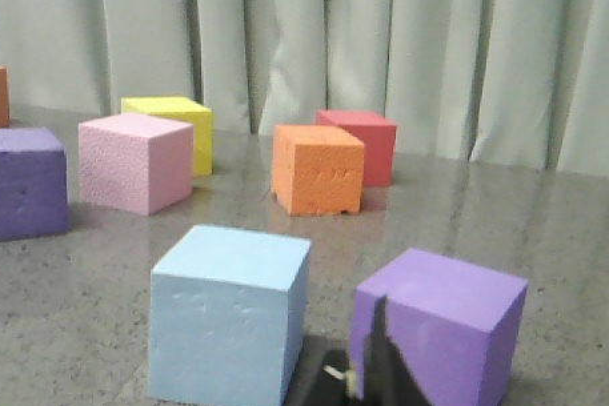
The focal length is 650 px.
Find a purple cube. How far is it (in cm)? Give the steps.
Pixel: (11, 169)
Opposite edges: (9, 129), (15, 238)
Apparent size = √((15 - 9)² + (238 - 129)²) = 109 px
Actual size ≈ 7.6 cm
Distance = focal length · actual size / apparent size = 650 · 7.6 / 109 = 45.3 cm
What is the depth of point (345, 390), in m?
0.096
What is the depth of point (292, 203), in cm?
52.6
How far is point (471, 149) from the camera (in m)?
0.779
